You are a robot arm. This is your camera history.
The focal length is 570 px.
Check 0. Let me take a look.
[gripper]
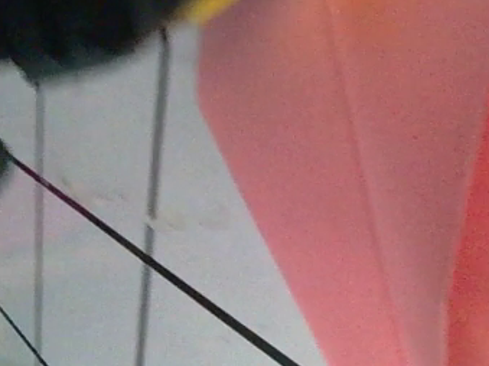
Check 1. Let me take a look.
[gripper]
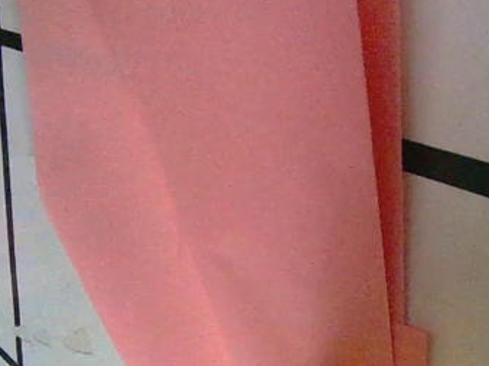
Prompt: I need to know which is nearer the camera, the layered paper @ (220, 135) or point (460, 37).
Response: point (460, 37)

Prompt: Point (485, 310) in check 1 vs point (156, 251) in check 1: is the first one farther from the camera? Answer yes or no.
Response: no

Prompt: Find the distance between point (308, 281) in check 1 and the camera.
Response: 8.6 cm

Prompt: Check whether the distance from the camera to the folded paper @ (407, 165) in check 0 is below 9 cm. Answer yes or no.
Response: no

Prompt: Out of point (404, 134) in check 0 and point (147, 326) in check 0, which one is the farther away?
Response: point (147, 326) in check 0

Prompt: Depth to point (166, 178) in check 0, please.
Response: 19.7 cm

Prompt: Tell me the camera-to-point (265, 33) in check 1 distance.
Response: 8.5 cm

